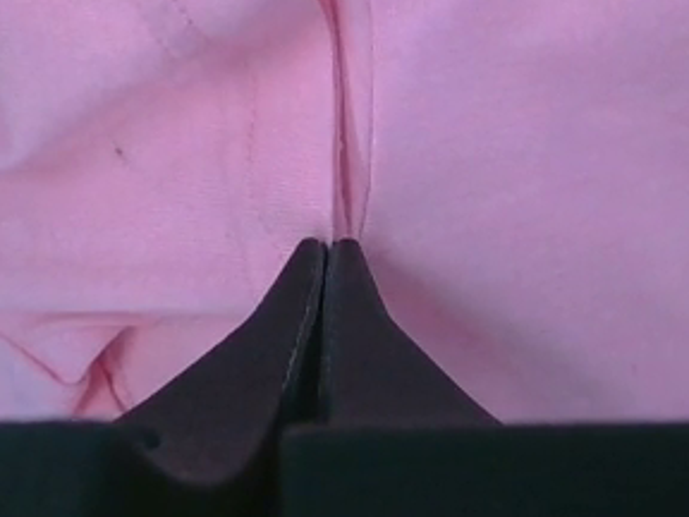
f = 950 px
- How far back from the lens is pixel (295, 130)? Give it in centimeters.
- 16 cm
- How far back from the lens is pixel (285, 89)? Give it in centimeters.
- 16 cm
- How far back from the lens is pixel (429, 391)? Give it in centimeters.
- 9 cm
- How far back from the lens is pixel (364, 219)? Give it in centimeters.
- 17 cm
